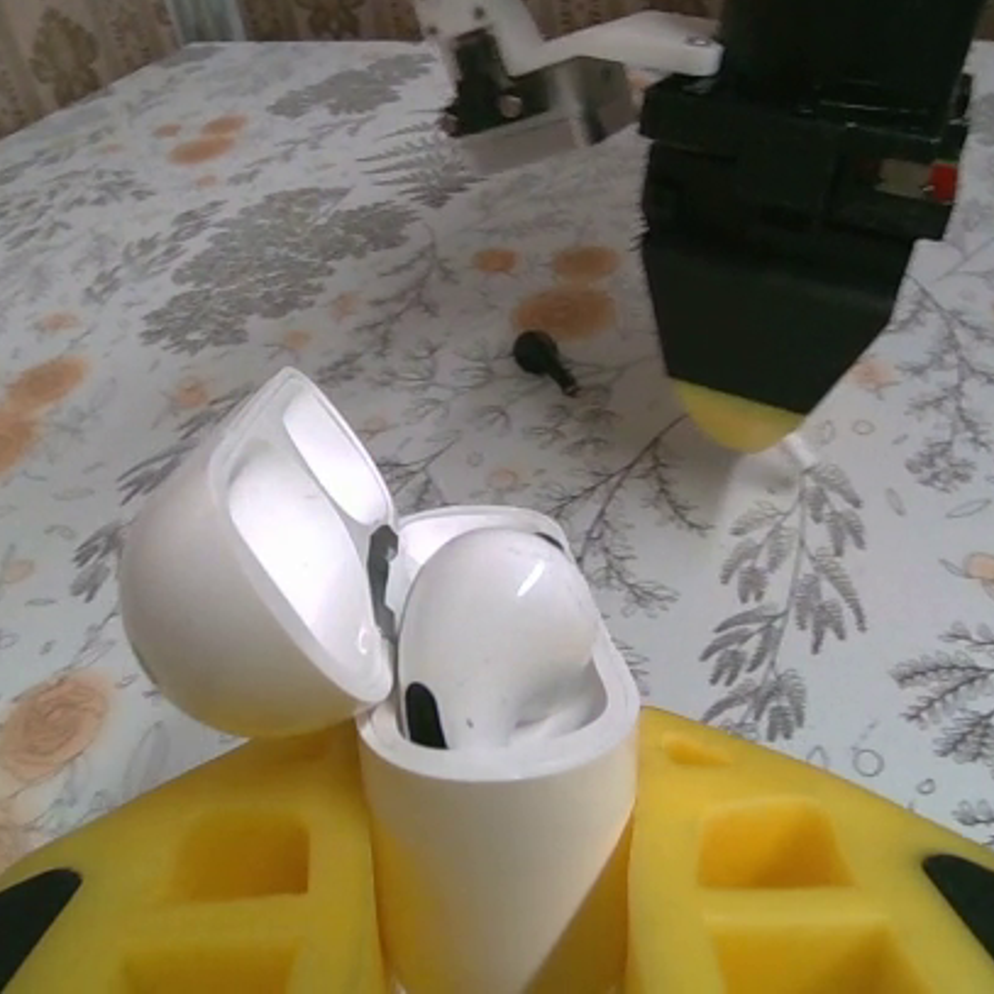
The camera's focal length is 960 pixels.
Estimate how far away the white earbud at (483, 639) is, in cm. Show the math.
Actual size ≈ 1.5 cm
Edge pixels: (399, 639), (594, 639)
Size in pixels = 594 − 399 = 195 px
Depth = focal length × actual size / size in pixels = 960 × 1.5 / 195 = 7.4 cm
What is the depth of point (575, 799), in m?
0.064
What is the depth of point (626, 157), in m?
0.481
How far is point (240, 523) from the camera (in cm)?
6.8
